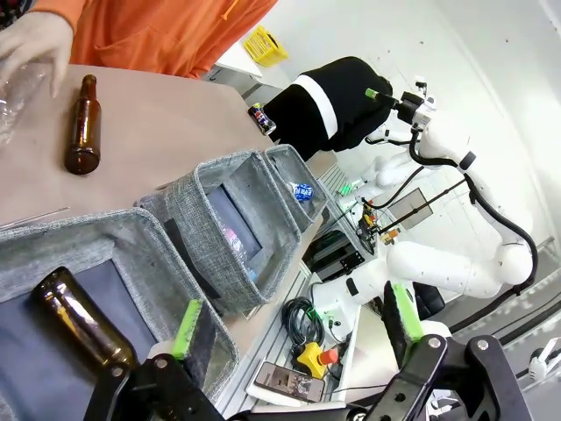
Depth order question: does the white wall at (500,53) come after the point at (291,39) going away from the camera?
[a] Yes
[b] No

b

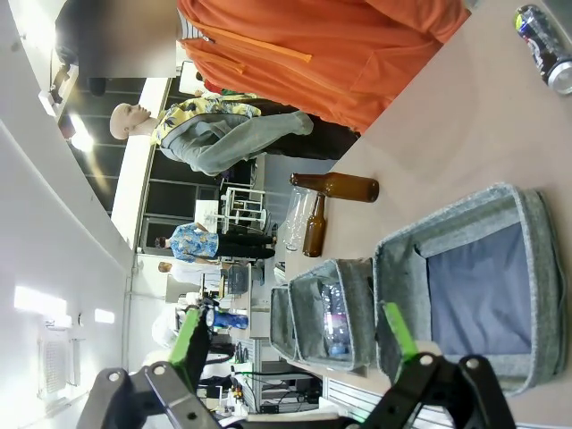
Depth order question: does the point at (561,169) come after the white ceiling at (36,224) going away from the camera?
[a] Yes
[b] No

b

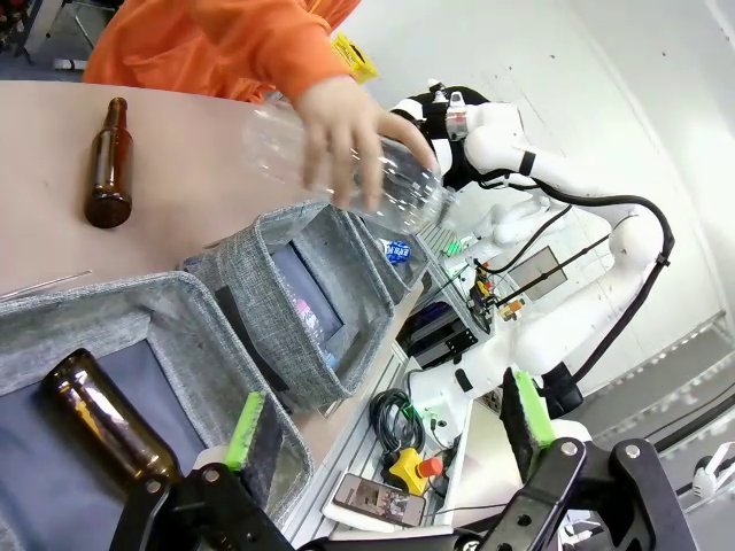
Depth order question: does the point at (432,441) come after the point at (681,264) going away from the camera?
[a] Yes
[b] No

b

